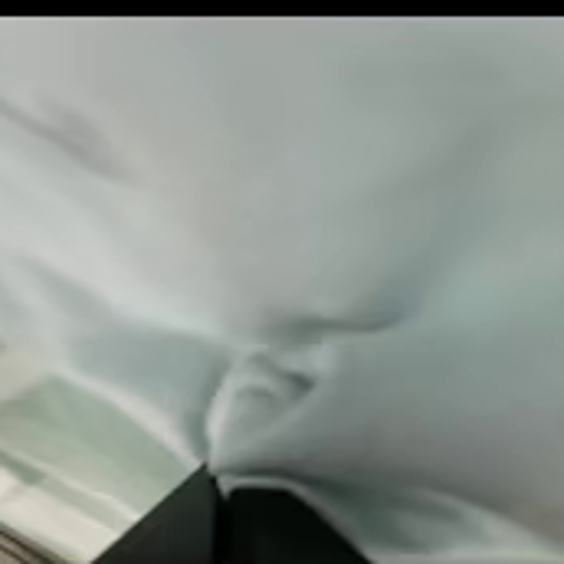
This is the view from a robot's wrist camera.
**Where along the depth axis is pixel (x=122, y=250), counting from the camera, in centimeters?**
about 24.5 cm

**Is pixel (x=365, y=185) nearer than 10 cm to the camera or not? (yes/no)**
no

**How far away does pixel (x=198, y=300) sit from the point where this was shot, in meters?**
about 0.236 m

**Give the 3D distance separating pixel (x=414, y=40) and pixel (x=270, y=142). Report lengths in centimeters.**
about 4.5 cm

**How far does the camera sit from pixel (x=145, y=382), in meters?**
about 0.271 m

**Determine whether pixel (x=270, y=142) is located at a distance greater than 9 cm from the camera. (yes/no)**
yes

